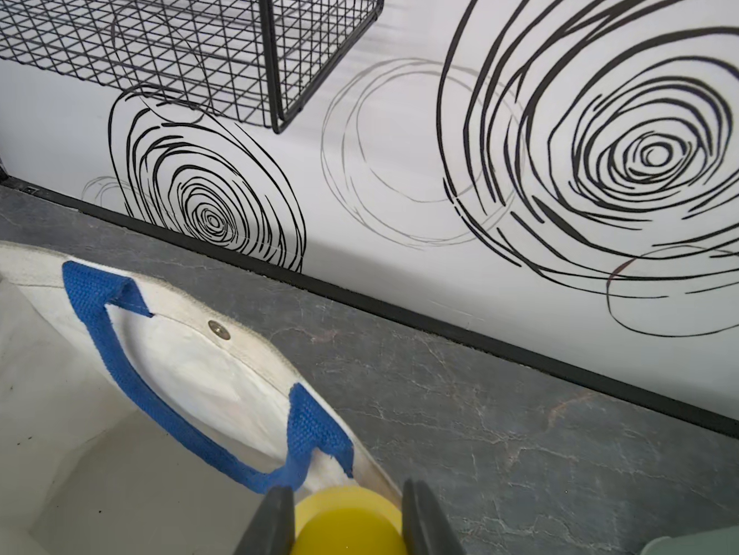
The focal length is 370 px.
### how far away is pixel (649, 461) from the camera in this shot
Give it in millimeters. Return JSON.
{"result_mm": 396}

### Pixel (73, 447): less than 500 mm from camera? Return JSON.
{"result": true}

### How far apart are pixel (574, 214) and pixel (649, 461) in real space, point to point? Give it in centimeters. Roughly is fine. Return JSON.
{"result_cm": 25}

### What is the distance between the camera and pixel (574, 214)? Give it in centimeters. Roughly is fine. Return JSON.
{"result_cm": 36}

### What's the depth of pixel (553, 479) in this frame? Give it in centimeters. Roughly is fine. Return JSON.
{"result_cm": 38}

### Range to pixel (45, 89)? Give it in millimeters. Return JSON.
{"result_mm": 483}

